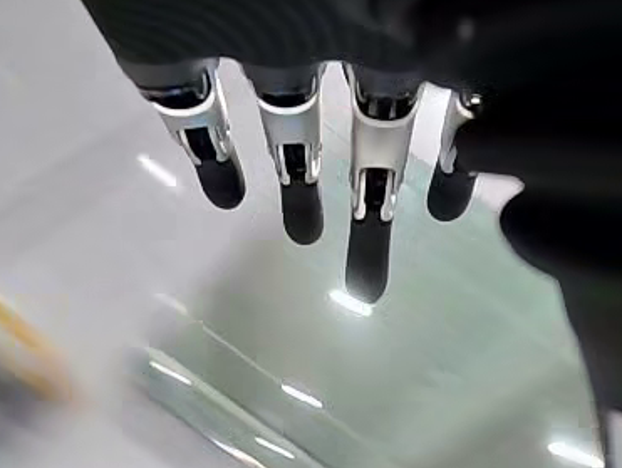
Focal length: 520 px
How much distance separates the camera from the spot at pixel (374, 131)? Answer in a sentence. The spot at pixel (374, 131) is at a depth of 145 mm.
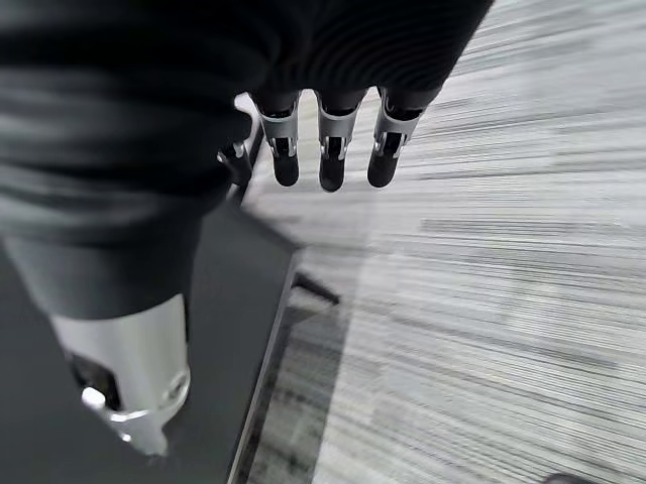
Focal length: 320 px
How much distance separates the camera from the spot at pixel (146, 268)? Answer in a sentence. The spot at pixel (146, 268) is at a depth of 68 mm.
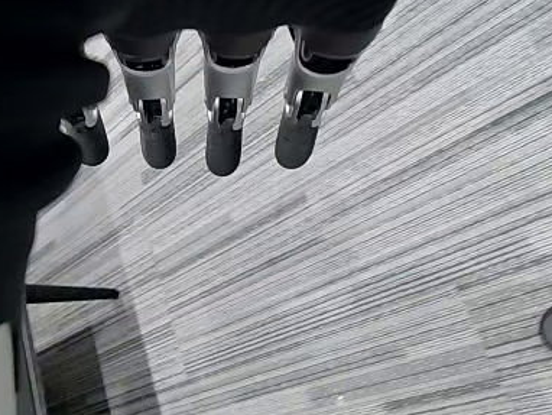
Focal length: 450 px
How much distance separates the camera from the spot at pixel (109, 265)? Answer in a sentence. The spot at pixel (109, 265) is at a depth of 892 mm.
